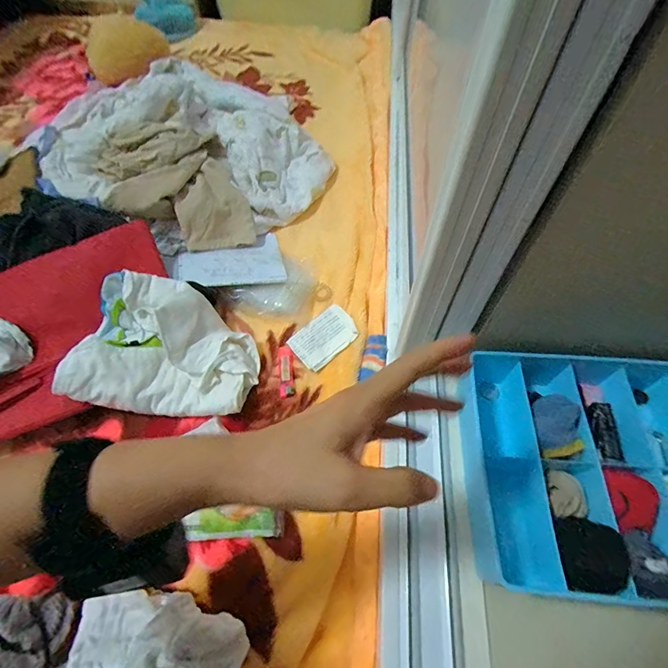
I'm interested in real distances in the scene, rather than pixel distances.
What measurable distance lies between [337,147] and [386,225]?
0.279 m

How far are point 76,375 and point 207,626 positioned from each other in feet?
1.105

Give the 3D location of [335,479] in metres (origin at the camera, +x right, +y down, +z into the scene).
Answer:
(0.001, 0.072, 0.192)

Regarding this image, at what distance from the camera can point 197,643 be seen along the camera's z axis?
1.248 feet

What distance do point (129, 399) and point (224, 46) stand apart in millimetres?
1022

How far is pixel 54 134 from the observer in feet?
2.319

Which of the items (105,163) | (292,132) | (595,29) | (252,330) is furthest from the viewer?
(292,132)

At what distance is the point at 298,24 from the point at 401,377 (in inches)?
55.86

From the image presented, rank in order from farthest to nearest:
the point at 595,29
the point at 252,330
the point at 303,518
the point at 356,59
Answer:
the point at 356,59 > the point at 252,330 > the point at 303,518 > the point at 595,29

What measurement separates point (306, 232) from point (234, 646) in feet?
1.982

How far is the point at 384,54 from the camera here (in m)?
1.019

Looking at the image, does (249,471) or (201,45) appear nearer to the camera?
(249,471)

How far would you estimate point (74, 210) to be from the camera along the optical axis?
0.589m

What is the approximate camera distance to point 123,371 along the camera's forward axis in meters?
0.508

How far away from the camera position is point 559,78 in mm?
212

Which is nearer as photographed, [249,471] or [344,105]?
[249,471]

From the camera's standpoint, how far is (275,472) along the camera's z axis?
20.1 centimetres

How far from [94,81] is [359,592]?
1.129m

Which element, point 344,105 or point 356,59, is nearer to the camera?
point 344,105

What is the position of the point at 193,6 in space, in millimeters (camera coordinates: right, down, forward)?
(-400, -935, 1100)

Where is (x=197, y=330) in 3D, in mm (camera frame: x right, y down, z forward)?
(-194, -4, 546)

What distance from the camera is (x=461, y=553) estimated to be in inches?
16.35

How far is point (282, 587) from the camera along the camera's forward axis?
435 mm
